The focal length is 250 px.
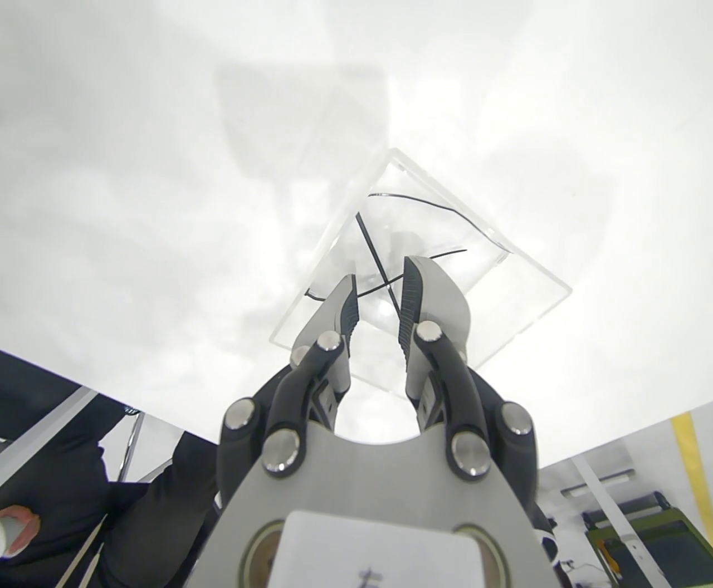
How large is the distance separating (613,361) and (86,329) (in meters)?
0.36

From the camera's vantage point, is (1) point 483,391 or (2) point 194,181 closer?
(1) point 483,391

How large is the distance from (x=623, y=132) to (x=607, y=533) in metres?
3.02

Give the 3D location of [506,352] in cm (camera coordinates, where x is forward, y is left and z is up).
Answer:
(17.8, -9.3, -5.6)

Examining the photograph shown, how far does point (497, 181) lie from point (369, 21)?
8.2 centimetres

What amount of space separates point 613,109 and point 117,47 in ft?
0.65

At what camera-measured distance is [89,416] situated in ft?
2.04

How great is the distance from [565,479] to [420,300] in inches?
94.91

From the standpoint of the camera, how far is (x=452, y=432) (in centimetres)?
6.1

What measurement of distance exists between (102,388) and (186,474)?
693 mm

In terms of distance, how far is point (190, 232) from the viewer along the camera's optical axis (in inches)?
5.03

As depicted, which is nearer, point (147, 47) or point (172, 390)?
point (147, 47)

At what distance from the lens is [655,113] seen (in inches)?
4.20

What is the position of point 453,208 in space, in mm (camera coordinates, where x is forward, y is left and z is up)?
(126, -38, 34)

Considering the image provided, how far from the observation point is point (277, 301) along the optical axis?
0.15 metres

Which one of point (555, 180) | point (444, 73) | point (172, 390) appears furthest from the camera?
point (172, 390)

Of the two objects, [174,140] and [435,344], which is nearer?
[435,344]

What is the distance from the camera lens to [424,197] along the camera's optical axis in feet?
0.40

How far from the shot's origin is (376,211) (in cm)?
12.5

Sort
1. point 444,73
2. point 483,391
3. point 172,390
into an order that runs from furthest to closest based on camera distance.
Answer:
point 172,390
point 444,73
point 483,391

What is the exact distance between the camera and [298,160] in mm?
113

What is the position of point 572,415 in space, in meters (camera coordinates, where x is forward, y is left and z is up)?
(0.218, -0.171, -0.123)

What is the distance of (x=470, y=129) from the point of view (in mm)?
109
